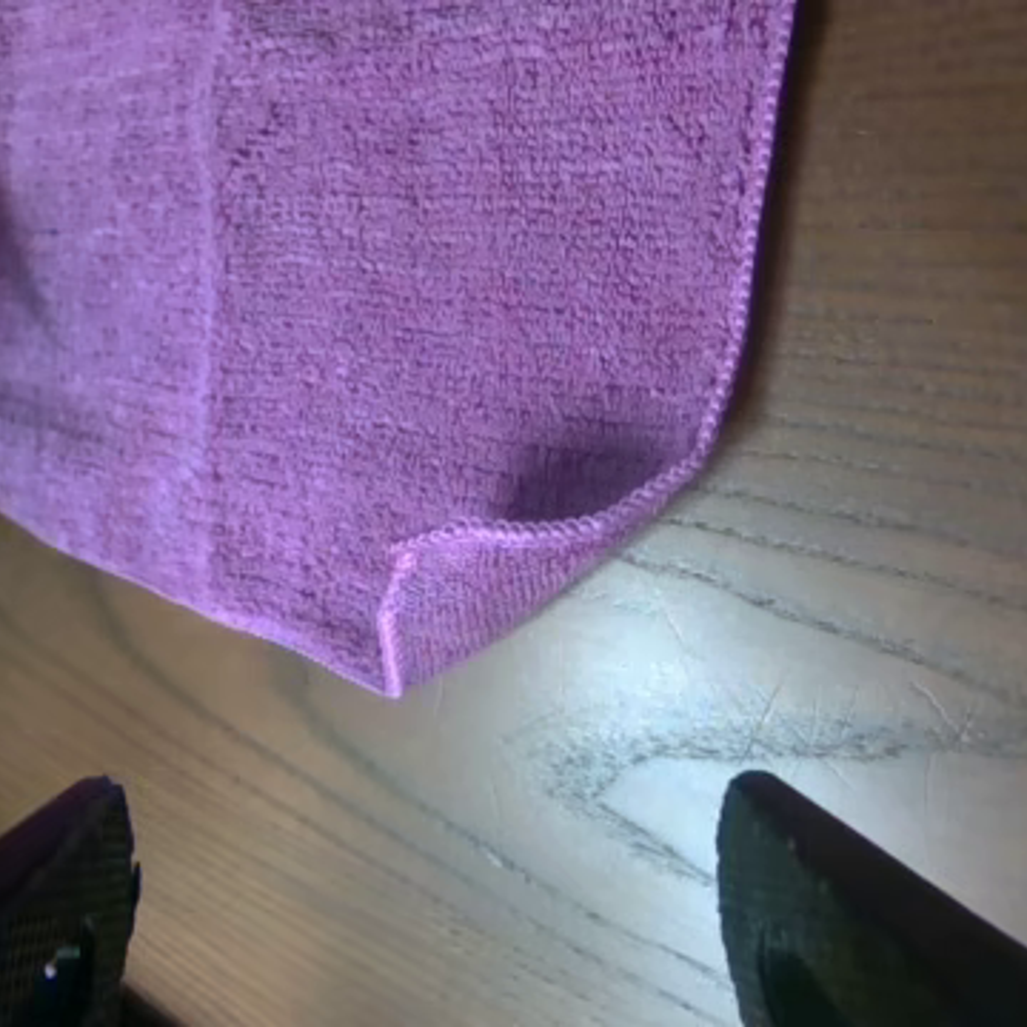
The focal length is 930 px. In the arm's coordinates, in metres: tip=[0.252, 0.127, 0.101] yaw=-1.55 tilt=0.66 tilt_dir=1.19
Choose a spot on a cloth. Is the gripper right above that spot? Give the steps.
Cloth: pixel (338, 286)
Spot straight below the gripper: (749, 598)
Error right in the image ~ -0.107 m
Error up in the image ~ 0.064 m
Image right, in the arm's axes = (cos(yaw), sin(yaw)) = (cos(-1.55), sin(-1.55)) = (0.021, -1.000)
Image up, in the arm's axes = (-sin(yaw), cos(yaw)) = (1.000, 0.021)
Move = error right * image right + error up * image up = -0.107 * (0.021, -1.000) + 0.064 * (1.000, 0.021) = (0.062, 0.108) m
Target = tip + move = (0.252, 0.127) + (0.062, 0.108) = (0.314, 0.235) m
Length of the move = sqrt(0.062**2 + 0.108**2) = 0.125 m
Lined up (within 0.02 m)? 0.125 >= 0.02, so no
